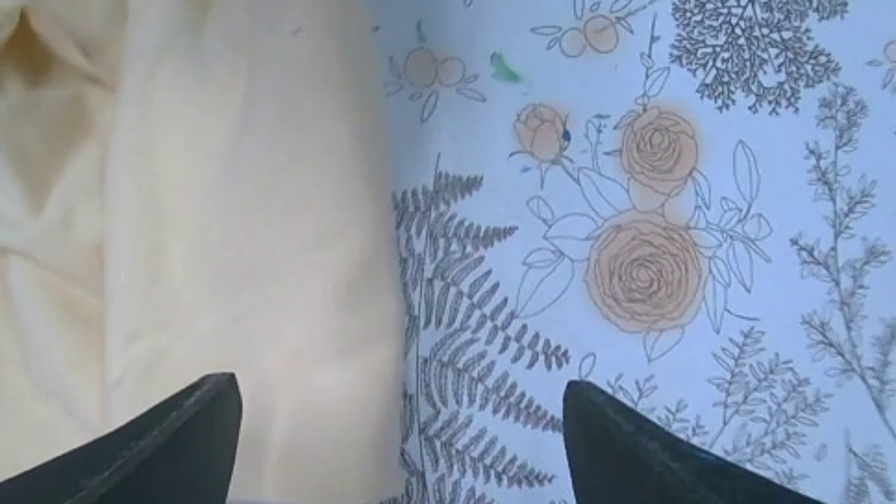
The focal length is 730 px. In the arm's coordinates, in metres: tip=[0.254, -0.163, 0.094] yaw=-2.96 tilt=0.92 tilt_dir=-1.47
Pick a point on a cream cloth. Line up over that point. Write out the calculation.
Cream cloth: pixel (110, 180)
Going straight down, the gripper lands at: (382, 381)
Gap right in the picture ≈ -0.079 m
Gap up in the picture ≈ 0.057 m
Picture right, in the arm's axes = (cos(yaw), sin(yaw)) = (cos(-2.96), sin(-2.96)) = (-0.984, -0.181)
Picture up, in the arm's axes = (-sin(yaw), cos(yaw)) = (0.181, -0.984)
Move = gap right · picture right + gap up · picture up = -0.079 · (-0.984, -0.181) + 0.057 · (0.181, -0.984) = (0.088, -0.042) m
New position = tip + move = (0.254, -0.163) + (0.088, -0.042) = (0.342, -0.205) m
Length of the move = √(0.088² + (-0.042)²) = 0.098 m
Lined up before moving (within 0.02 m)? 0.098 ≥ 0.02, so no
